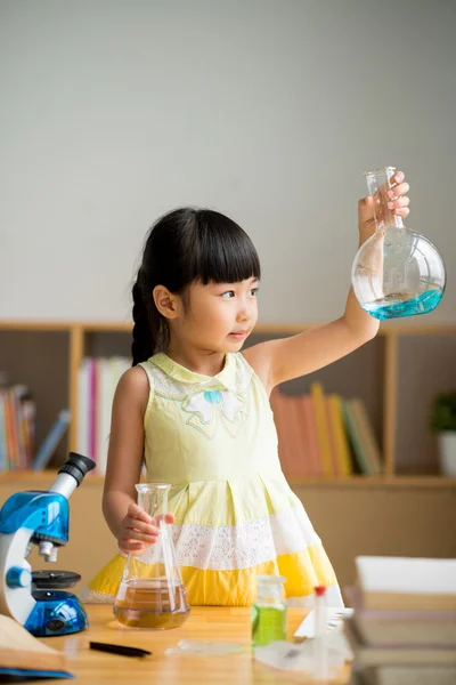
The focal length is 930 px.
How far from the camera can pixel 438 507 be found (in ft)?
9.35

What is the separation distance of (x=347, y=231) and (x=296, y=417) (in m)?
0.69

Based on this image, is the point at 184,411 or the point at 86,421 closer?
the point at 184,411

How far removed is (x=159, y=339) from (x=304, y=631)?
698 millimetres

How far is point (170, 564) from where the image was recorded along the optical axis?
3.62 ft

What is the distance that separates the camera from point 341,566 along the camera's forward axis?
111 inches

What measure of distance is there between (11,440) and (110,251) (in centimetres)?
72

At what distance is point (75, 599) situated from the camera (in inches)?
43.8

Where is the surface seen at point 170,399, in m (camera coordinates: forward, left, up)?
(1.47, 0.09, -0.09)

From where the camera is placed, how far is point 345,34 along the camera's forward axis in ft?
10.4

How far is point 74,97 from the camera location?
321 centimetres

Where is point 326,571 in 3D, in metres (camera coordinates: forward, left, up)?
(1.46, -0.15, -0.36)

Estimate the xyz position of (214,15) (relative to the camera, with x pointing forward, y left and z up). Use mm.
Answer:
(3184, 45, 1116)

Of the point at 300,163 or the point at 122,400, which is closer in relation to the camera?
the point at 122,400

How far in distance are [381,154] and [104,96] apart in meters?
0.97

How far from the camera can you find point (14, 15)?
322 cm

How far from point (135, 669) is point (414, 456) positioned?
2.32 metres

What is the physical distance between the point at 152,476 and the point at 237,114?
198 cm

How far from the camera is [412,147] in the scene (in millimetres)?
3166

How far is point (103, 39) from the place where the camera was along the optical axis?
3.20 meters

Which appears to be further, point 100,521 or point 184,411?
point 100,521
